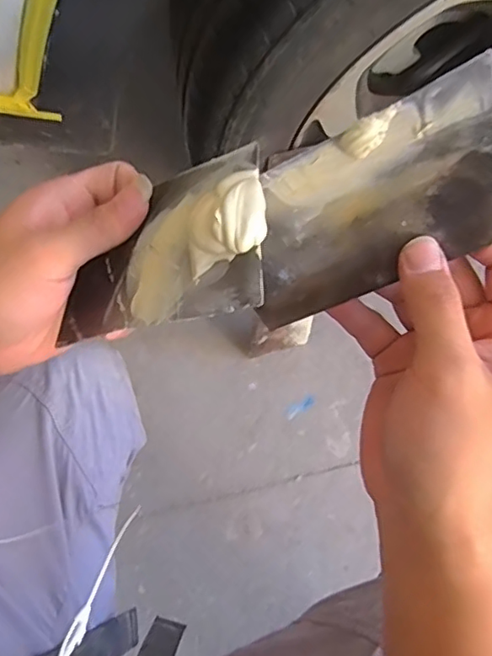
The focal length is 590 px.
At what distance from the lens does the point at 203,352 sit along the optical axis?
84.8 centimetres

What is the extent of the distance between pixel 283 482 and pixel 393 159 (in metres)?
0.628

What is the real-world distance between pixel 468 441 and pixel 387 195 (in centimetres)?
10.6

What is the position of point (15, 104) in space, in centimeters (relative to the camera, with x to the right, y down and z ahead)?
(-17.5, -16.9, 44.8)

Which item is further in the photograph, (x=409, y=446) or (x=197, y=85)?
(x=197, y=85)

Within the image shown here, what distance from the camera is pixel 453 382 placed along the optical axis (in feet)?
0.766

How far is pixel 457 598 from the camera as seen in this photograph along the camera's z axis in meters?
0.245

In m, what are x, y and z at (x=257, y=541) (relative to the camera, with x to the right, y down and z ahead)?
(0.015, 0.283, 0.779)

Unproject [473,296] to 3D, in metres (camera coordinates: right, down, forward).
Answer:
(0.104, -0.014, 0.272)

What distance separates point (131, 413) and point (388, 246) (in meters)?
0.415

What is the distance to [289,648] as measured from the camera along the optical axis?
1.532ft

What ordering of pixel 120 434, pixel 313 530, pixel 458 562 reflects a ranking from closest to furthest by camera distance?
pixel 458 562
pixel 120 434
pixel 313 530

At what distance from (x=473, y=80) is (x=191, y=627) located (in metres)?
0.729

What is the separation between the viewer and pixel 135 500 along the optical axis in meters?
0.793

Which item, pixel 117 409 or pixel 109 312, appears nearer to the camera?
pixel 109 312

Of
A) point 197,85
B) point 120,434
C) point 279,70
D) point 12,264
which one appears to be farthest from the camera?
point 120,434

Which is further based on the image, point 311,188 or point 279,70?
point 279,70

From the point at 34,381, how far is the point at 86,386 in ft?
0.157

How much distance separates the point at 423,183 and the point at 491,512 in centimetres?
14.0

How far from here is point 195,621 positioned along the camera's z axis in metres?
0.753

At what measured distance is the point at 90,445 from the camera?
1.796 ft

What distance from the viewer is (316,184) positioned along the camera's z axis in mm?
254

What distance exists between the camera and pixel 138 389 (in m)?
0.831
